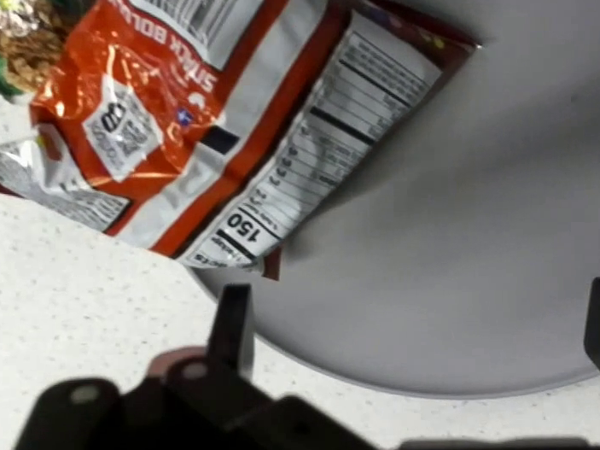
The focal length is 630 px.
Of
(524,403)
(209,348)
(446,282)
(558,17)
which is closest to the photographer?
(209,348)

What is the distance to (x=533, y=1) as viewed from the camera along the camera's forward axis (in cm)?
22.2

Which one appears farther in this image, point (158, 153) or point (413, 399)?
point (413, 399)

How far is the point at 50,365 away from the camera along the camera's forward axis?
1.128ft

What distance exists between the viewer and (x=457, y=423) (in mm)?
331

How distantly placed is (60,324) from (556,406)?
261 mm

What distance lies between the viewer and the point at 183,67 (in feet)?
0.60

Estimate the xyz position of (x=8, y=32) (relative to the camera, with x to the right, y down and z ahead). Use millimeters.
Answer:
(-105, -69, 228)

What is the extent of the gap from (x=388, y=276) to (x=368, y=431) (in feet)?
0.35

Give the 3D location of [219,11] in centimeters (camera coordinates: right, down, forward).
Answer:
(-2.2, -5.9, 17.5)

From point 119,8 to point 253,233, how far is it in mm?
85

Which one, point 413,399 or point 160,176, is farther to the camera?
point 413,399

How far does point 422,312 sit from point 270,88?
0.485ft

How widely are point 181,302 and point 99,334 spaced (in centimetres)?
5.3

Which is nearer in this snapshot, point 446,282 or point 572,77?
point 572,77

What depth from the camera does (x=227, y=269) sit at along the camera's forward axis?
28.2 centimetres

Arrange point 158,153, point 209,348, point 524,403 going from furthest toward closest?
point 524,403
point 158,153
point 209,348

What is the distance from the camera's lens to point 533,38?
228mm

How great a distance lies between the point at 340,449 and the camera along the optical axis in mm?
88

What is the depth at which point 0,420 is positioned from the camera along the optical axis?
37.1cm

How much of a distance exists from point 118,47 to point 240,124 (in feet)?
0.14

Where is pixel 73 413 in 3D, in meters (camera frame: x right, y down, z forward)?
(-0.037, 0.031, 0.102)

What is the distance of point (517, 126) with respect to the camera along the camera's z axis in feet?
0.81
